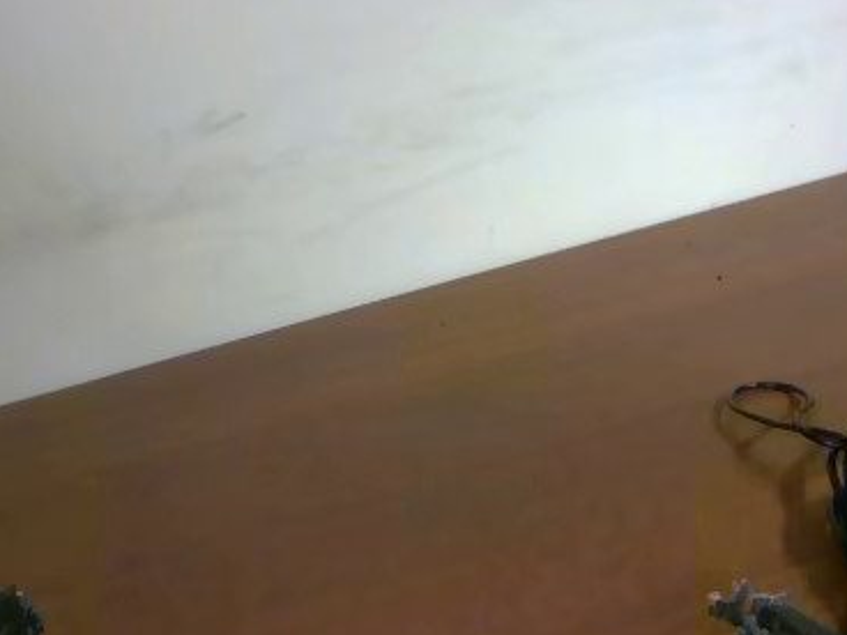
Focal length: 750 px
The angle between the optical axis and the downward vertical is 65°.
